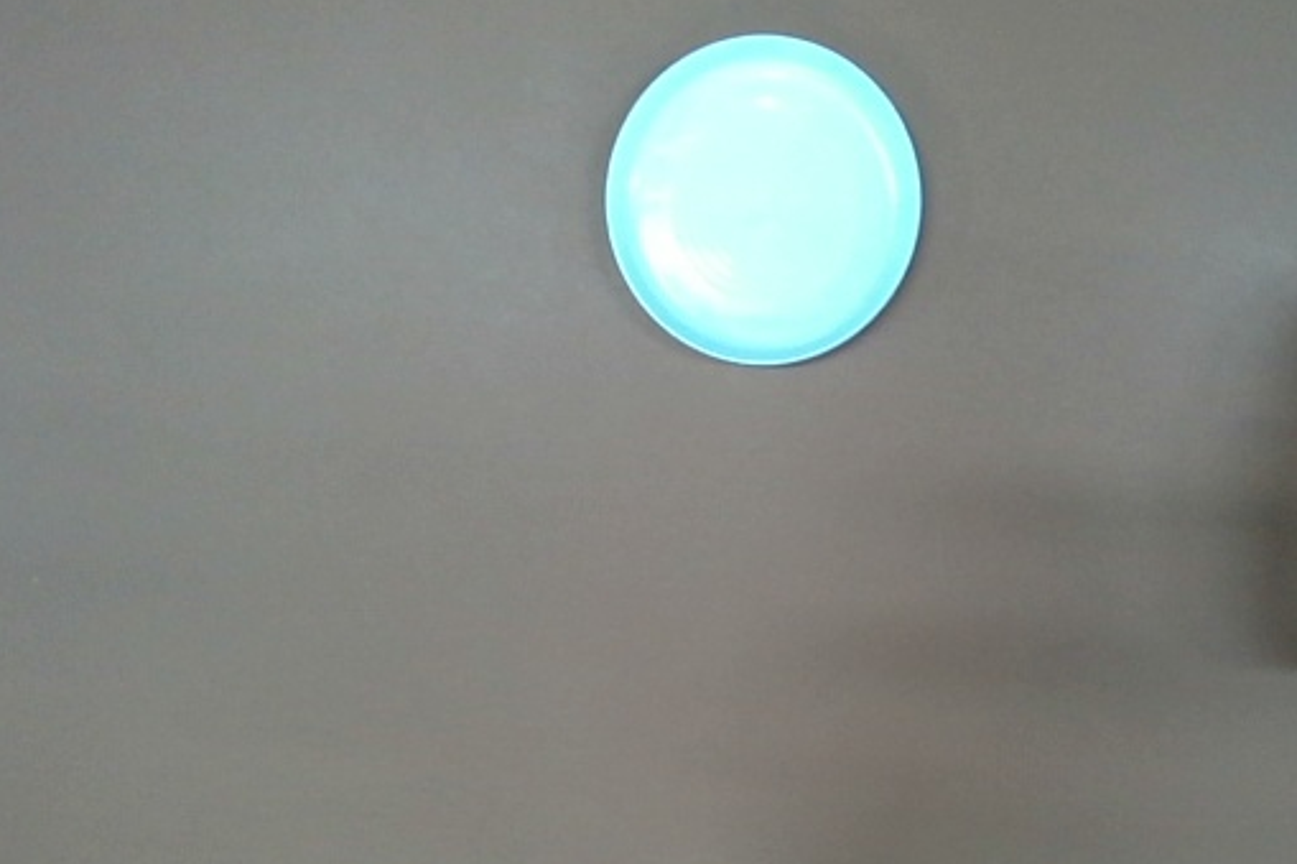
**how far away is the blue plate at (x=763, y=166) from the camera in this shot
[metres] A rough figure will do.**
0.58 m

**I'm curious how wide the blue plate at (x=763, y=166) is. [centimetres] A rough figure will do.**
18 cm

